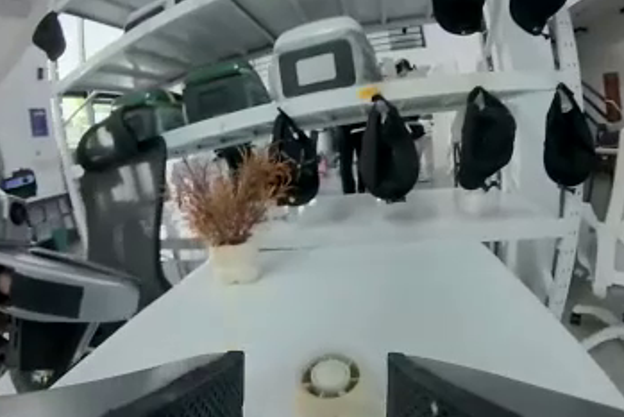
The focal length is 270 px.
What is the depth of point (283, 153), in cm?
70.5
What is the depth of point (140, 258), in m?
0.75
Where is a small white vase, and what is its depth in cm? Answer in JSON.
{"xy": [236, 263], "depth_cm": 50.2}
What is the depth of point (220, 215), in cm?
47.1
